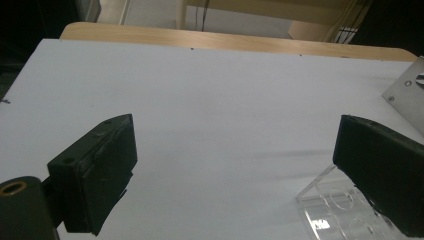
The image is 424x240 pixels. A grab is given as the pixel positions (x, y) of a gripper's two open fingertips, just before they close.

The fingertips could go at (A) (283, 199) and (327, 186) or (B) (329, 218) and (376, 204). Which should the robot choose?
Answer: A

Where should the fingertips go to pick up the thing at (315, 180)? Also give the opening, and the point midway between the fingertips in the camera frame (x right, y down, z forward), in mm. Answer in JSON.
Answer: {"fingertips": [[298, 206], [323, 192]], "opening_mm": 32, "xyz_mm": [86, 68, 186]}

